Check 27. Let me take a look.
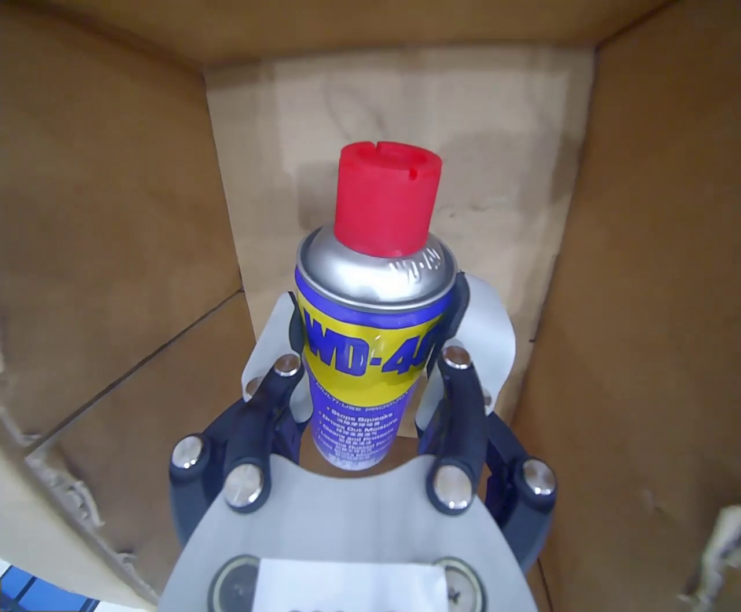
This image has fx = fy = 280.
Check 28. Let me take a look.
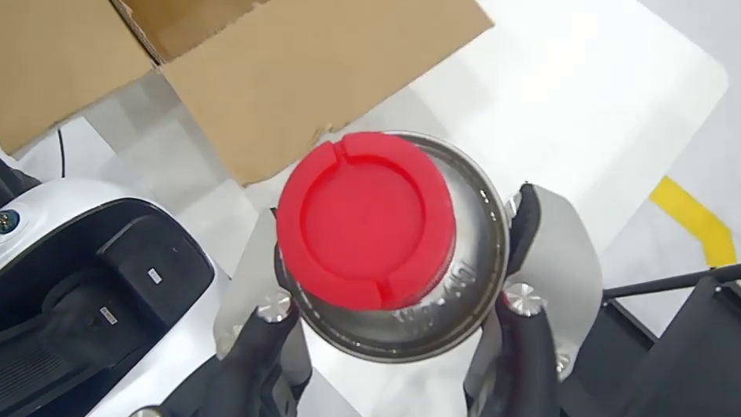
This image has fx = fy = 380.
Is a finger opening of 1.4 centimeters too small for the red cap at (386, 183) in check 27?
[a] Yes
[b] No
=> a
